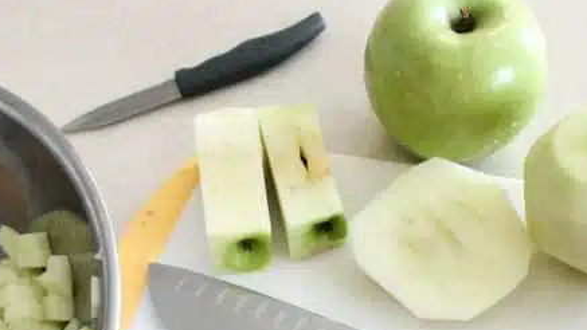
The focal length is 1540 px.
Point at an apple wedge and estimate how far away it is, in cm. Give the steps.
Position in the image: (442, 242)
Endpoints: (352, 219), (529, 263)
Apparent span = √((529 - 352)² + (263 - 219)²) = 182 px
Actual span ≈ 8.0 cm
Depth = focal length × actual span / apparent span = 1540 × 8.0 / 182 = 67.7 cm
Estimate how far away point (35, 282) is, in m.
0.681
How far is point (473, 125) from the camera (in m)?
0.679
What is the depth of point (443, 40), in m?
0.662
